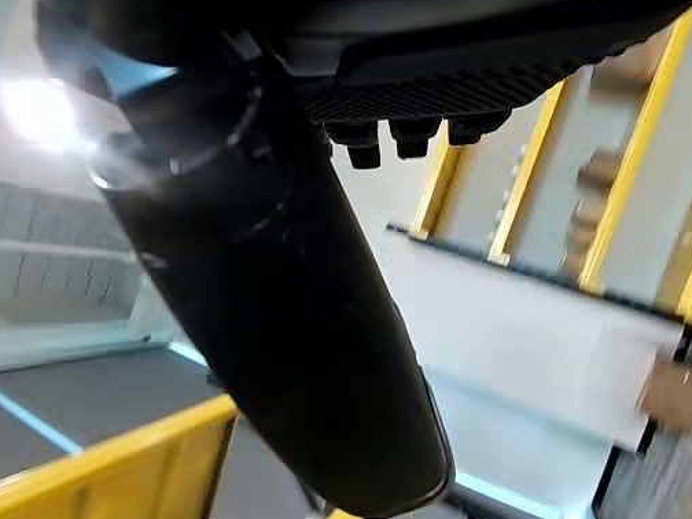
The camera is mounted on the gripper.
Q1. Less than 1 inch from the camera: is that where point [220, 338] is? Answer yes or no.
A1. No

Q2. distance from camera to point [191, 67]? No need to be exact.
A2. 2 inches

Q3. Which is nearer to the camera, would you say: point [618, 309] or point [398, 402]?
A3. Point [398, 402]

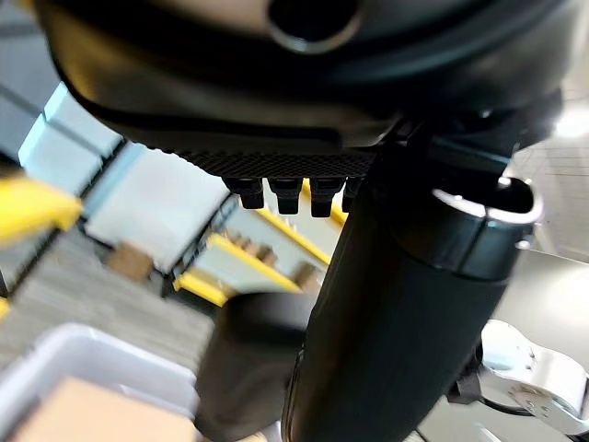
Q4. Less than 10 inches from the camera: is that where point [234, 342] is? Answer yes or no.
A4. Yes

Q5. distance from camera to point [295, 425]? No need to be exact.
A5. 4 inches

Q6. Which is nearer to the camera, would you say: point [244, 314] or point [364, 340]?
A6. Point [364, 340]

